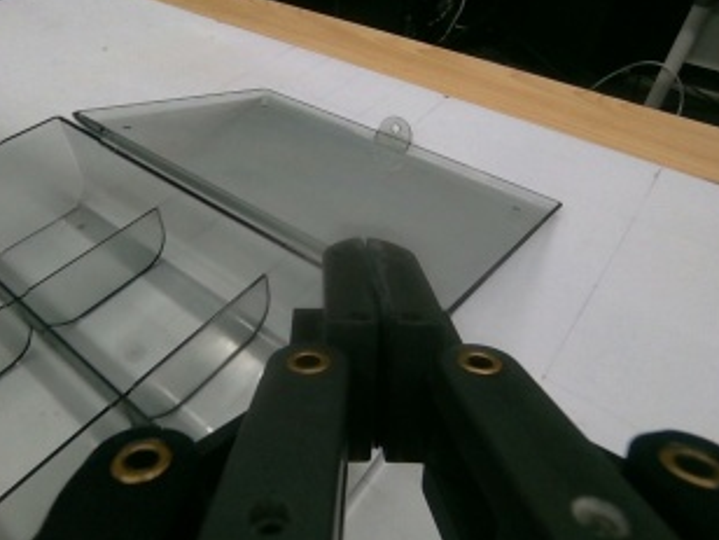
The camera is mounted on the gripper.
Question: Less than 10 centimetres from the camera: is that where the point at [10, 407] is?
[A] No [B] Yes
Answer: A

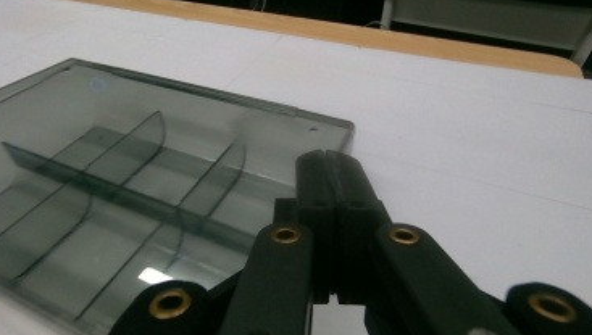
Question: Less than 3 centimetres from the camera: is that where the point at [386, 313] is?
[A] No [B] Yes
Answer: A

